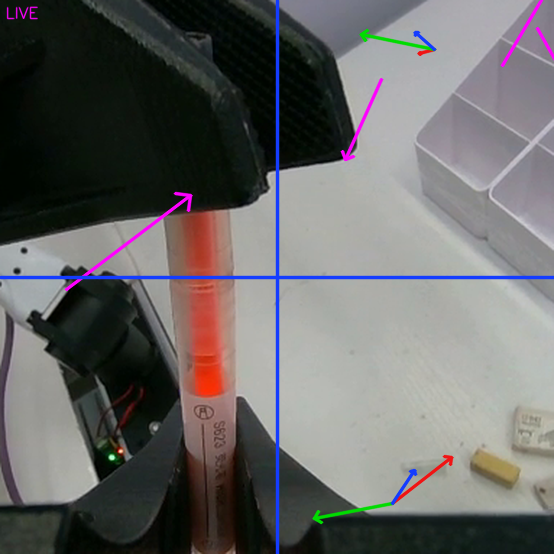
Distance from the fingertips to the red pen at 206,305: 2.8 inches.
